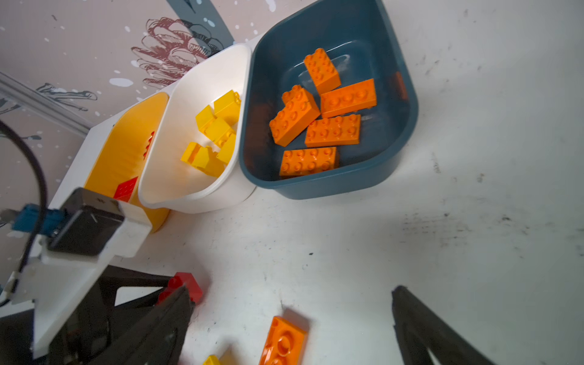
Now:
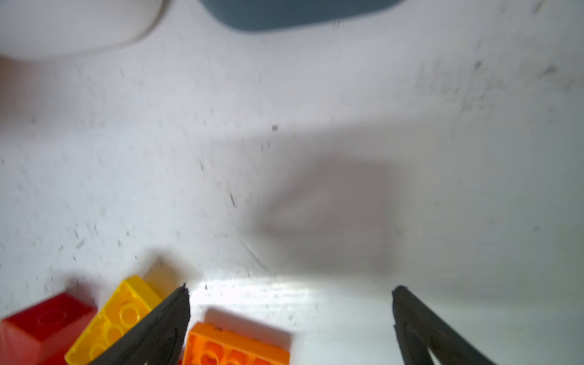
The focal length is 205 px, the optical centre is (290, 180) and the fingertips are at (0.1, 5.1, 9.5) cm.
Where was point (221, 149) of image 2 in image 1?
[278, 266]
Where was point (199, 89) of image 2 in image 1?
[269, 228]
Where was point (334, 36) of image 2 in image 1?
[347, 198]
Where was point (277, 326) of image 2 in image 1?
out of view
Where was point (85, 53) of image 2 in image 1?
[216, 210]
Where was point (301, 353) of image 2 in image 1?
out of view
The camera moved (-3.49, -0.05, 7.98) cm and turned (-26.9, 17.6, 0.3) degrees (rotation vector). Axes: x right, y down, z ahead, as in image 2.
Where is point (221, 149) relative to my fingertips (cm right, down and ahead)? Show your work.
Same point in image 1: (278, 266)
Lens distortion: small, but non-square pixels can throw off triangulation
Depth ≈ 13.7 cm
Right of the camera = (x - centre x) * depth / focal length = (221 - 290) * 13.7 / 205 = -4.6 cm
Down from the camera = (y - centre y) * depth / focal length = (149 - 180) * 13.7 / 205 = -2.1 cm
From the fingertips = (right, down, depth) - fingertips = (-4.6, -2.1, 13.7) - (0.1, 5.1, 9.5) = (-4.7, -7.2, 4.2) cm
If I closed now, would that point be between the fingertips? no
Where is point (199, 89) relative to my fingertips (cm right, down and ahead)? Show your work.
Same point in image 1: (269, 228)
Lens distortion: small, but non-square pixels can throw off triangulation
Depth ≈ 13.8 cm
Right of the camera ≈ -6.1 cm
Down from the camera ≈ -5.7 cm
From the fingertips = (right, down, depth) - fingertips = (-6.1, -5.7, 13.8) - (0.1, 5.1, 9.5) = (-6.2, -10.8, 4.3) cm
If I closed now, would that point be between the fingertips? no
